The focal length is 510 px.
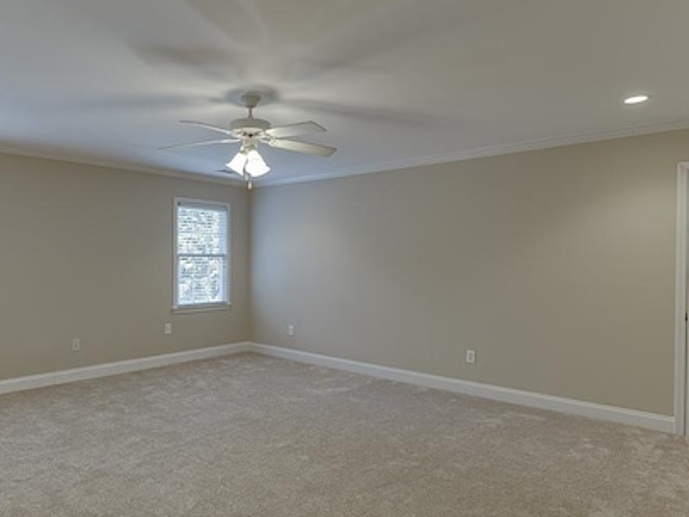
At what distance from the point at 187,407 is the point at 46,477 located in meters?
1.60

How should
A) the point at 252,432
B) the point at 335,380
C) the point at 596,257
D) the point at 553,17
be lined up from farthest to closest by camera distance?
1. the point at 335,380
2. the point at 596,257
3. the point at 252,432
4. the point at 553,17

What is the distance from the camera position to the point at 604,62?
10.00 ft

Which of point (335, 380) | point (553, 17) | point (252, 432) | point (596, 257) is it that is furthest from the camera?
point (335, 380)

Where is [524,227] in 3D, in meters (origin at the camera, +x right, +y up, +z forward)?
(1.67, 0.30, 5.13)

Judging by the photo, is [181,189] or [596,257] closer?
[596,257]

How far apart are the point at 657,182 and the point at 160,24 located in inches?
159

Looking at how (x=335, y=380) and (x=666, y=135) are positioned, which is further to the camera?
(x=335, y=380)

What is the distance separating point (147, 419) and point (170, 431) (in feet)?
1.26

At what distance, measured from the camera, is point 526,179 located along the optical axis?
5.12 m

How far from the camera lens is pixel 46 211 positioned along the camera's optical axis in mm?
5051

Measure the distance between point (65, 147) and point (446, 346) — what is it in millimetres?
4398

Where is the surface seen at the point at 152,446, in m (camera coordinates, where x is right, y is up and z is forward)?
(-1.40, -1.37, 3.57)

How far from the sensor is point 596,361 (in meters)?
4.77

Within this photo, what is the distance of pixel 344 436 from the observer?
13.1 feet

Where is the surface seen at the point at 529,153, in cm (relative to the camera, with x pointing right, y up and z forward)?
(170, 98, 509)

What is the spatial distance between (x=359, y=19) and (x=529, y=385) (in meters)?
3.92

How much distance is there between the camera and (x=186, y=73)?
2928mm

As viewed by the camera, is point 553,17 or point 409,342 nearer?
point 553,17

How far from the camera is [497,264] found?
528 centimetres

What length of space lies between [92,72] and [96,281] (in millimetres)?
3278

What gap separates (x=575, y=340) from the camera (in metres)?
4.86

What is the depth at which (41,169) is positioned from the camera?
5.01m
